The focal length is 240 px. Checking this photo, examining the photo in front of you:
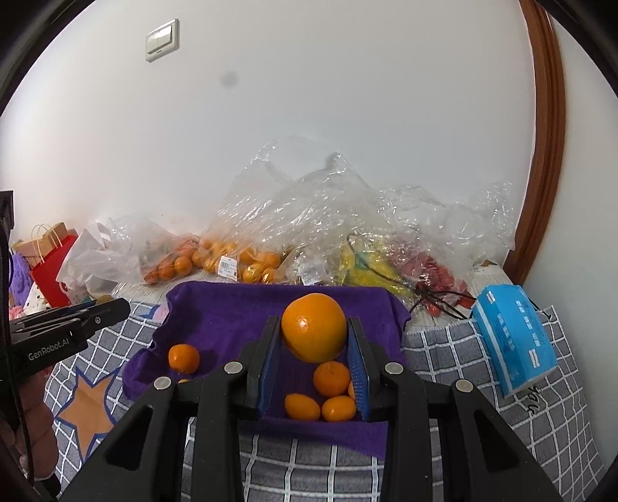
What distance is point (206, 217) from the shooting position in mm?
476

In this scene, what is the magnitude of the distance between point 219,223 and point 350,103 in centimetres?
31.4

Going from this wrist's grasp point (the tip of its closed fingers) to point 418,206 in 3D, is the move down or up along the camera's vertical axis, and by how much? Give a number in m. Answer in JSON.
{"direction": "up", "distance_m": 0.108}

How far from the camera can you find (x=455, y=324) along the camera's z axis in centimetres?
29.6

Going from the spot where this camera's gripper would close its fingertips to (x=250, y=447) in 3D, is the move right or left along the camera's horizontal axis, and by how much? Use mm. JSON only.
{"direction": "left", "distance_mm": 70}

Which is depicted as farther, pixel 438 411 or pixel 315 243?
pixel 315 243

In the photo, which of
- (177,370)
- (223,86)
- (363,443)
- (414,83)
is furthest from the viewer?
(223,86)

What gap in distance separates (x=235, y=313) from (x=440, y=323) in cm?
31.8

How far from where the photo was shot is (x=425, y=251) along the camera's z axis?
0.33 meters

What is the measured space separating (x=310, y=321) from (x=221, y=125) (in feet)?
1.37

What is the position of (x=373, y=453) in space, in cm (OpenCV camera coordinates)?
(6.2, 19.6, 18.1)

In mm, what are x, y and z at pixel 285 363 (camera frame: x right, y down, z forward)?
(-36, 129, 285)

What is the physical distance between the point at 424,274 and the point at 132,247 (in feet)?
1.57

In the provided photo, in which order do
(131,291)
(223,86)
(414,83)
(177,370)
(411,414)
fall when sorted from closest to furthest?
(411,414) → (177,370) → (414,83) → (223,86) → (131,291)

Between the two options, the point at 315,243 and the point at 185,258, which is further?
the point at 185,258

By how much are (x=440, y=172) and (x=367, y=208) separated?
199mm

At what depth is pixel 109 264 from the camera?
0.985 ft

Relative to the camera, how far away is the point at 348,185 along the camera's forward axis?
0.39 m

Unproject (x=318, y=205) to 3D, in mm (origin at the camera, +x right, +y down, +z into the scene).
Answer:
(9, -95, 390)

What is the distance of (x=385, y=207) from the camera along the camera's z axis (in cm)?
27.6

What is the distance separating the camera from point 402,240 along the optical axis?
32.3 centimetres

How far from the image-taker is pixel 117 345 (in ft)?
0.96

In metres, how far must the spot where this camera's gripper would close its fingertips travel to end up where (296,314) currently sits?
0.03

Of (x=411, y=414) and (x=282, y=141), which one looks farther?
(x=282, y=141)

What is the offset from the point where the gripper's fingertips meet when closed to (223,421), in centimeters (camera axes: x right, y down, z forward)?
(-2.6, 0.8, -7.7)

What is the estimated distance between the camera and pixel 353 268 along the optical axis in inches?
14.71

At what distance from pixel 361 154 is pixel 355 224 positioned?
132 millimetres
